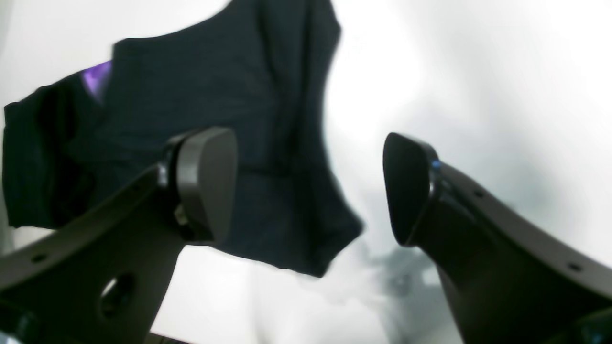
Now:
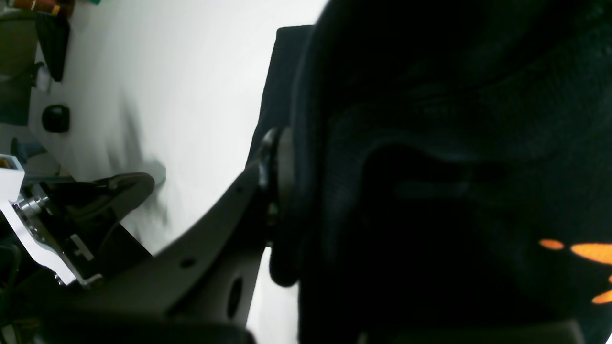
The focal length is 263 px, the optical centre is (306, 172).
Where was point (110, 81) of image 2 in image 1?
out of view
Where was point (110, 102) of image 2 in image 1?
out of view
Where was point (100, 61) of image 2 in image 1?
out of view
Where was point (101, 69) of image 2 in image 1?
out of view
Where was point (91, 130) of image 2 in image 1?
out of view
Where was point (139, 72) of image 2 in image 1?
out of view
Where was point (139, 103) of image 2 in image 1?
out of view
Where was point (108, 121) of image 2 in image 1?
out of view
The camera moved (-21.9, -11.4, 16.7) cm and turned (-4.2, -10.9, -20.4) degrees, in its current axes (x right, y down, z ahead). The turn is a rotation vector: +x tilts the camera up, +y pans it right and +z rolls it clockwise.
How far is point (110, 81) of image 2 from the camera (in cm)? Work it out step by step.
Same point in image 1: out of view, so can't triangulate
Estimated depth ≈ 44.0 cm
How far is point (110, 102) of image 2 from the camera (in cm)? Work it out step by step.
Same point in image 1: out of view, so can't triangulate
Estimated depth ≈ 44.3 cm
